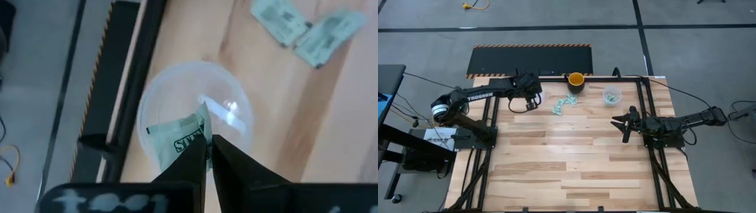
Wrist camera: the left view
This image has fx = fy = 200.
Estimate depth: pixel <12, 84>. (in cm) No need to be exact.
186cm
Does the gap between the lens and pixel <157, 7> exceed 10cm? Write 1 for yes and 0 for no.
1
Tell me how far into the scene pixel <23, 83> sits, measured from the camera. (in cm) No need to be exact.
180cm
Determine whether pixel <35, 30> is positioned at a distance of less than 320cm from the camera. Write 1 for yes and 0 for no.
1
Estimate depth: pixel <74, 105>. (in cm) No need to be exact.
153cm
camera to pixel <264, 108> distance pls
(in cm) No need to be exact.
23cm
